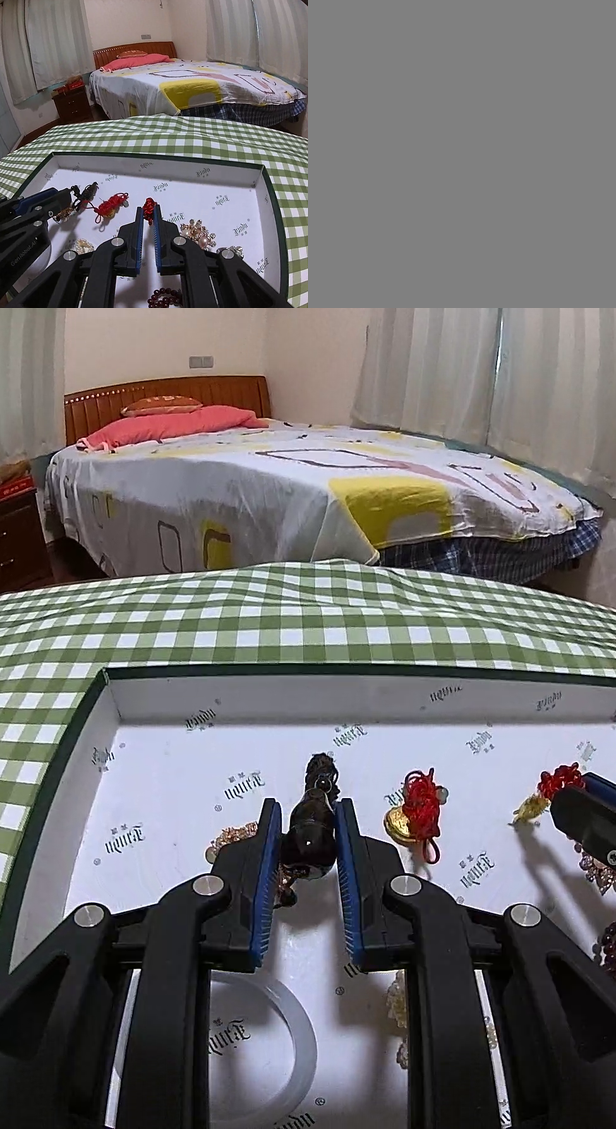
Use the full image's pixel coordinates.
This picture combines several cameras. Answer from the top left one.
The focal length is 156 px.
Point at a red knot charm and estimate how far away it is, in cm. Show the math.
Position in the image: (149, 206)
Opposite edges: (146, 220), (151, 197)
Apparent size = sqrt((151 - 146)^2 + (220 - 197)^2) = 24 px
True size ≈ 1.9 cm
Depth = focal length * true size / apparent size = 156 * 1.9 / 24 = 12.3 cm
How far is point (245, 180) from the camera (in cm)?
16.5
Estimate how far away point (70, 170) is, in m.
0.246
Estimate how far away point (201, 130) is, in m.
0.328
